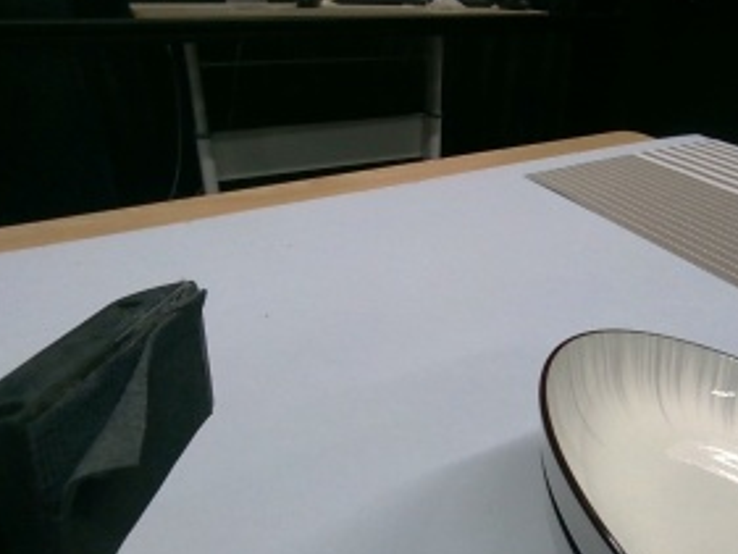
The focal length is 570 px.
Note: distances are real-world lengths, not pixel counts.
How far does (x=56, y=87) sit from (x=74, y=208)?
313 millimetres

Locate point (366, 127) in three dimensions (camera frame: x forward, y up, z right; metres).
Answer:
(1.847, 0.482, -0.004)

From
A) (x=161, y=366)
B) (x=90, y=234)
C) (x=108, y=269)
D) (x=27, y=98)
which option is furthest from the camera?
(x=27, y=98)

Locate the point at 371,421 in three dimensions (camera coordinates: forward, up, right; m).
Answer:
(0.264, -0.067, 0.002)

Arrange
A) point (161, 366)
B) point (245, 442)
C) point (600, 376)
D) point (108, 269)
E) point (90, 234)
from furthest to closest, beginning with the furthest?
point (90, 234) > point (108, 269) > point (245, 442) > point (600, 376) > point (161, 366)

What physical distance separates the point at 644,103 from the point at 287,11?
31.54 inches

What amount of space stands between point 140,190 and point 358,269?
146.8cm

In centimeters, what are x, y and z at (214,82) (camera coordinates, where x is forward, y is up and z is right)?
(163.7, 54.1, -42.6)

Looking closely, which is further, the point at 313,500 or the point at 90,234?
the point at 90,234

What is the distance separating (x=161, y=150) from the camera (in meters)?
1.739

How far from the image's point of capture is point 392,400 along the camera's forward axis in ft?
0.907

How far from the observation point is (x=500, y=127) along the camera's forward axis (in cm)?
194.4

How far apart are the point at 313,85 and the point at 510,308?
1536mm

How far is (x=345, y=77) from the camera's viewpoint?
175.6cm

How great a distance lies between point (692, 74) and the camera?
3.452ft

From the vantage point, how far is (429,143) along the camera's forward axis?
6.281 ft

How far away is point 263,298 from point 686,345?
23.9 centimetres

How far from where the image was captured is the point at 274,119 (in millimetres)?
1739

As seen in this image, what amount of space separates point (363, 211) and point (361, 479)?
27.5 centimetres

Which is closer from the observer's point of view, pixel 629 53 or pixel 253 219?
pixel 253 219

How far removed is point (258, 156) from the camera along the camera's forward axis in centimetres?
176.4

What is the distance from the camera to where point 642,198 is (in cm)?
48.7

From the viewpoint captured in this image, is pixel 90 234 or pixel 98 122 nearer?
pixel 90 234
